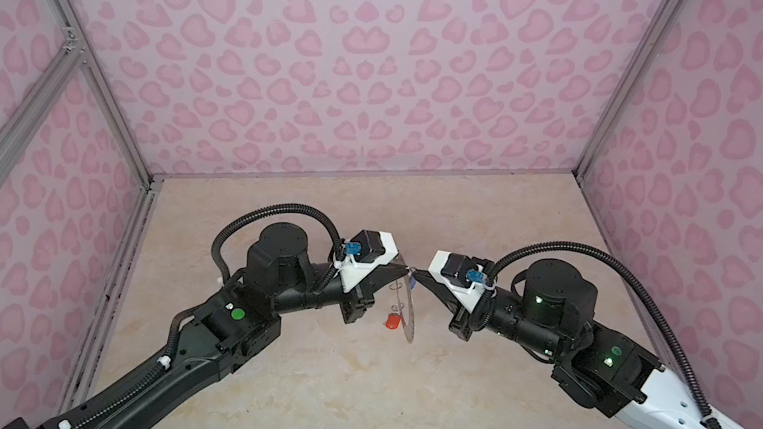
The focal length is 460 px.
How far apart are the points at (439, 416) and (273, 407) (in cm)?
30.7
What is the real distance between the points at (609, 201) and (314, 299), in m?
0.929
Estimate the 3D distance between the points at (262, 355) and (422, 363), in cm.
31.8
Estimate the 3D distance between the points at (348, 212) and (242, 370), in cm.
45.0
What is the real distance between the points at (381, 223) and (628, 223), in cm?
58.6
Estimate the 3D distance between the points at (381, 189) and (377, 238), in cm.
66.5
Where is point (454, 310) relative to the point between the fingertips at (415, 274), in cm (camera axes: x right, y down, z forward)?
4.6, 4.3, -4.6
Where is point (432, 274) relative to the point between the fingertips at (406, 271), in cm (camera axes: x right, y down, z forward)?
1.8, -0.7, -9.1
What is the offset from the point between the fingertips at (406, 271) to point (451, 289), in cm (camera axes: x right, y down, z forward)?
4.0, 1.1, -9.4
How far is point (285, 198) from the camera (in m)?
1.183
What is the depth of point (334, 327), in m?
0.952
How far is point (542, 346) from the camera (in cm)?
54.3
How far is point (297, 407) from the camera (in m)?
0.850
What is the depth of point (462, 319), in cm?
57.5
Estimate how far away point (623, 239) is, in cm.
110.7
